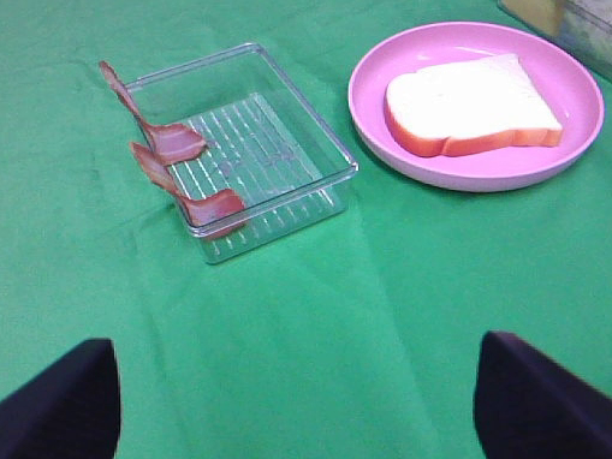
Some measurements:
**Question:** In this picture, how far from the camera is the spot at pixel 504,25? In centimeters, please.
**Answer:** 62.7

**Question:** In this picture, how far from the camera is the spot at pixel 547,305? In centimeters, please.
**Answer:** 41.0

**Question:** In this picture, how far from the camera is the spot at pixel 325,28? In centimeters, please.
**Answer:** 63.9

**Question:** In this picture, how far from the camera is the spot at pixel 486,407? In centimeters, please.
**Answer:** 11.6

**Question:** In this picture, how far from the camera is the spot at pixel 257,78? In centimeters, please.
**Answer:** 55.7

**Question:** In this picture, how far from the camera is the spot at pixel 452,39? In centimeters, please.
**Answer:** 57.7

